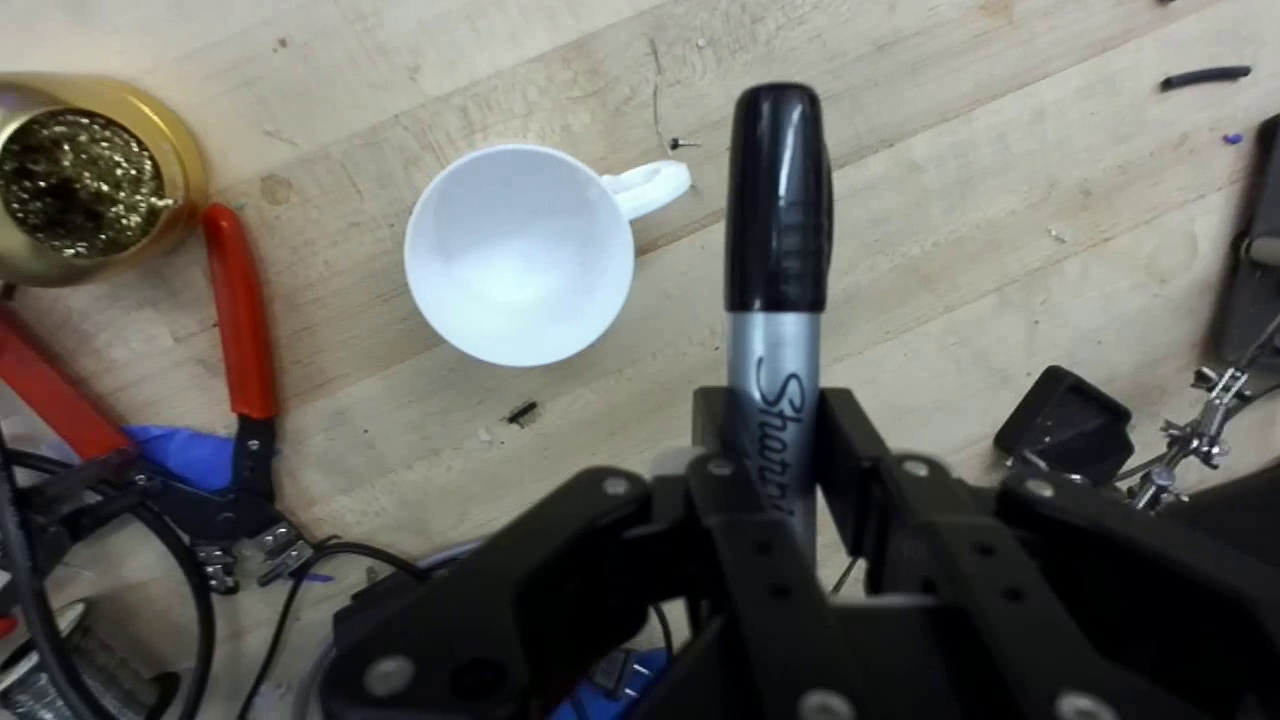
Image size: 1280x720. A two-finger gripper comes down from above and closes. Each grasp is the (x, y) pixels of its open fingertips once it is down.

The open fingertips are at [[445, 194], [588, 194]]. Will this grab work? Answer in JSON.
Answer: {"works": false, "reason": "too_narrow"}

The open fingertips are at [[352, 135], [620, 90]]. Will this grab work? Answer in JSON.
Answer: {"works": false, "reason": "slips"}

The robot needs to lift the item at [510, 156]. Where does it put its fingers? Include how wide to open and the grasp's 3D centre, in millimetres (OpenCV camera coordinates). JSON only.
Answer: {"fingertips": [[393, 258], [634, 212]], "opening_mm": 90, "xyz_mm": [-48, -47, 273]}

